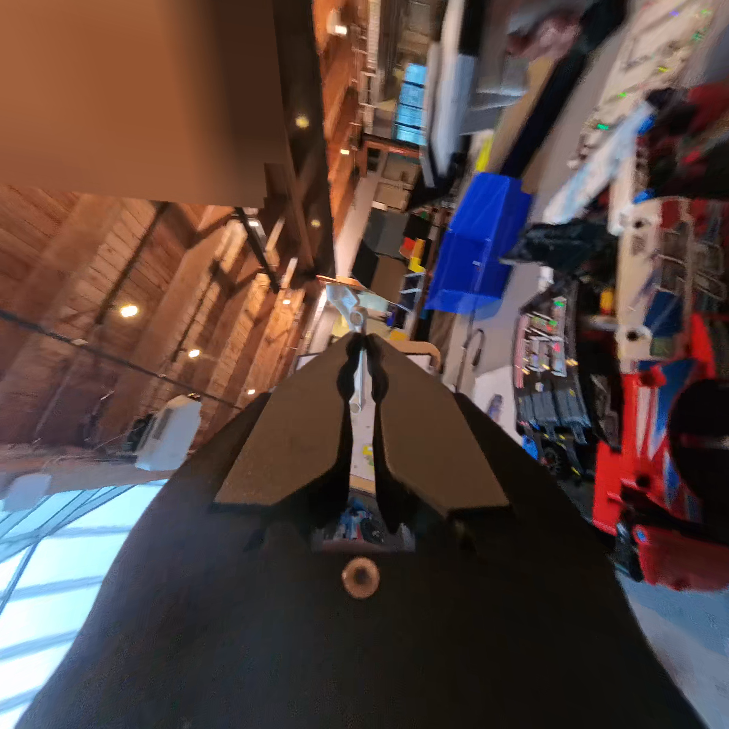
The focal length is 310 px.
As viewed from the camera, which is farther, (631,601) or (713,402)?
(631,601)

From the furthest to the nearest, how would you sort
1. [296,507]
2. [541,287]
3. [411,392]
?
[541,287]
[411,392]
[296,507]

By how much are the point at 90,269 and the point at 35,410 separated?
4.131 ft

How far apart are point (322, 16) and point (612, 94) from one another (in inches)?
252.02

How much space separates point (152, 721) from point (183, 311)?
4.155 meters

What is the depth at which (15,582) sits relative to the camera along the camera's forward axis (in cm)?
431.2

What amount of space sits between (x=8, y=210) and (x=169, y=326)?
159.5 centimetres

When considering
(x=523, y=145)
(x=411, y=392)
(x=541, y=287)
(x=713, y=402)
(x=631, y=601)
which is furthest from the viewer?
(x=523, y=145)

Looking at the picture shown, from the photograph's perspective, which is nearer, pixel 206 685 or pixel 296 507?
pixel 206 685

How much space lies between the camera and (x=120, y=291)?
2997 mm

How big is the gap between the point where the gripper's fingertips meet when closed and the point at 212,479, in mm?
99

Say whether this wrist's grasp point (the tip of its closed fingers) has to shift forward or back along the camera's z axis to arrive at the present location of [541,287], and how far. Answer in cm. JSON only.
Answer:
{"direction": "forward", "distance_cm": 10.8}

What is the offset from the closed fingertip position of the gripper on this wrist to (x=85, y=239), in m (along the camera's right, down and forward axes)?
(-2.129, -0.944, 2.186)

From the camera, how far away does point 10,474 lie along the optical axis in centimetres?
193.9

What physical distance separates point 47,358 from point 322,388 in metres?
3.539

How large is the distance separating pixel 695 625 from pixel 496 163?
0.702 metres

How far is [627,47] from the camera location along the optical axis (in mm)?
345

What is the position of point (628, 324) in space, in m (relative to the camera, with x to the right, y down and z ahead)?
(0.140, -0.021, 0.162)

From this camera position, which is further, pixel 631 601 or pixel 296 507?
pixel 631 601

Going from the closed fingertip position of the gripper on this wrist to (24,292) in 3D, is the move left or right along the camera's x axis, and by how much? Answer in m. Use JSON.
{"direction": "left", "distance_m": 2.439}

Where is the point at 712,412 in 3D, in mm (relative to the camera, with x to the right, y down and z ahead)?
(157, 22, 138)

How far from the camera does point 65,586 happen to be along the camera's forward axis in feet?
15.788

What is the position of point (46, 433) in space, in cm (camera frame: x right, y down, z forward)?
(-278.0, 60.0, 267.8)

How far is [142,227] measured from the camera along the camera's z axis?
3.042 meters

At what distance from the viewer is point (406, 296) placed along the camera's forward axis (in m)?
2.277

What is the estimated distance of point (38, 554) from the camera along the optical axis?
14.942 ft

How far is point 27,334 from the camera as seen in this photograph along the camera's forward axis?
2.131 metres
